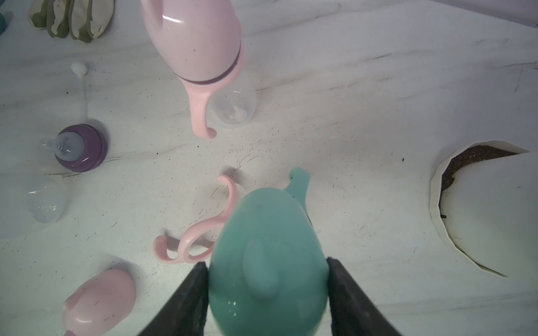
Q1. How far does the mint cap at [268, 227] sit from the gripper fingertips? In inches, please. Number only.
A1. 1

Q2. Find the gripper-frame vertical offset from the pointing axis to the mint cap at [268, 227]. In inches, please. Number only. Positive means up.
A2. 1

